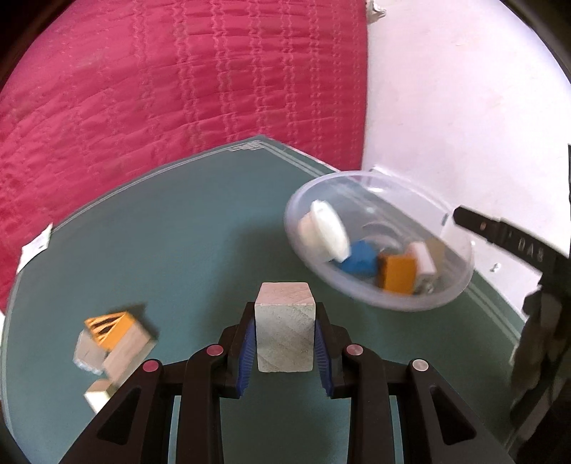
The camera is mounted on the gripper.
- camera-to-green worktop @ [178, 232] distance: 27.5 cm
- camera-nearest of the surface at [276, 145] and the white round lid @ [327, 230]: the white round lid @ [327, 230]
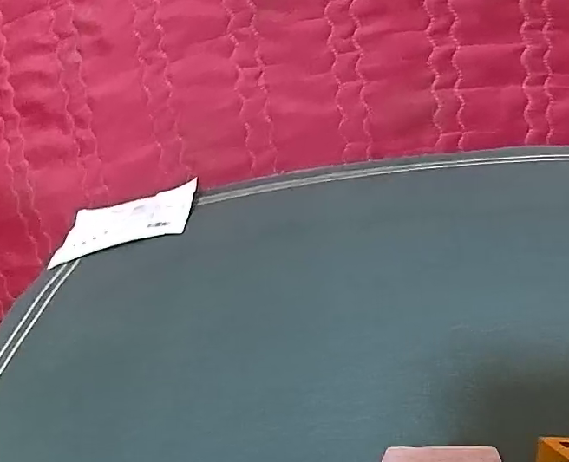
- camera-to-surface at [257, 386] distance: 26.1 cm
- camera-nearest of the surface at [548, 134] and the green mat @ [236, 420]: the green mat @ [236, 420]
